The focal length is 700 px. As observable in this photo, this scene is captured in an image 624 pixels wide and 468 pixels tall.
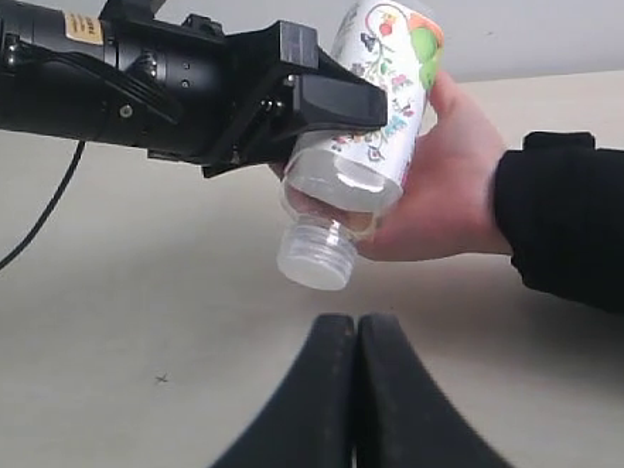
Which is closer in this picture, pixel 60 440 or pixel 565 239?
pixel 565 239

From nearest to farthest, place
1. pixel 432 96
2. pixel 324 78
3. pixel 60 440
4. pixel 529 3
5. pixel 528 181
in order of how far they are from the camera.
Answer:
1. pixel 324 78
2. pixel 528 181
3. pixel 432 96
4. pixel 60 440
5. pixel 529 3

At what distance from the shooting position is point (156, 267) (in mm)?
554

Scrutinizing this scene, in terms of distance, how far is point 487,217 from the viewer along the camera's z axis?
35.5 cm

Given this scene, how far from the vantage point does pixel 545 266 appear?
0.35 meters

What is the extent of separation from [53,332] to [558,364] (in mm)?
349

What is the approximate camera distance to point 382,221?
1.247 ft

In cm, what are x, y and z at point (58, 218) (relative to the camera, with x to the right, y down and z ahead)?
(-22.9, -1.5, 65.2)

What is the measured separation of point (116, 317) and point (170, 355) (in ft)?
0.23

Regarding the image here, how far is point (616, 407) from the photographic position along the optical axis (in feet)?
1.16

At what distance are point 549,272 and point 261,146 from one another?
0.513 feet

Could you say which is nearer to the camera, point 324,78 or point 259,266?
point 324,78

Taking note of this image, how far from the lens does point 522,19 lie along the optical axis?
632 mm

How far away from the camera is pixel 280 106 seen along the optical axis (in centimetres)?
31.0

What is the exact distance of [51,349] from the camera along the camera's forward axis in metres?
0.51

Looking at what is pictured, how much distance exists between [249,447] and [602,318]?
36.5cm

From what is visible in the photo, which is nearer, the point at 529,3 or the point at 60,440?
the point at 60,440

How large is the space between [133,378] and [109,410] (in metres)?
0.02

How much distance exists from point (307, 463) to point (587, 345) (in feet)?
1.15

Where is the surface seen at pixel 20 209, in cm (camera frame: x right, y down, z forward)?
(-27.6, -2.4, 68.6)

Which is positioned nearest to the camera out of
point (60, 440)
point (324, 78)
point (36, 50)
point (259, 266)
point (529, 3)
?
point (36, 50)

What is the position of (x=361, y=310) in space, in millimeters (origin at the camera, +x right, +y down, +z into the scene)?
(32, 49, 457)

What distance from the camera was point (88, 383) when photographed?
18.54 inches
